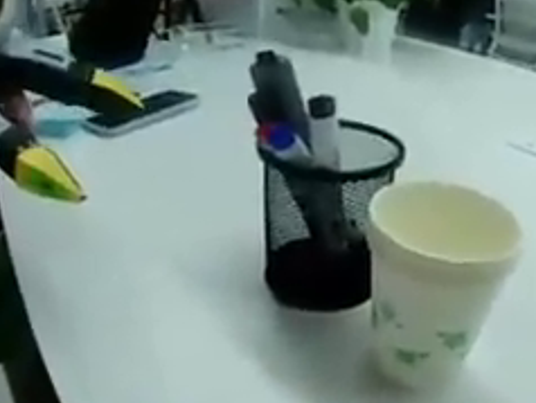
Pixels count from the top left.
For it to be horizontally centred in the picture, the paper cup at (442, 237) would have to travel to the left.
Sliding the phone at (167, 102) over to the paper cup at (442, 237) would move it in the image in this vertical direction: down.
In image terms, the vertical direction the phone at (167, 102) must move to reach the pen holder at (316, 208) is down.
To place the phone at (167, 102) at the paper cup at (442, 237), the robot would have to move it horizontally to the right in the image.
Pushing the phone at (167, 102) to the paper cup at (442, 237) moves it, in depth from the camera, closer
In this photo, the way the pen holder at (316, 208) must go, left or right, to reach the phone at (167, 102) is left.
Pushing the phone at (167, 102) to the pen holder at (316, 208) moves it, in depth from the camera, closer
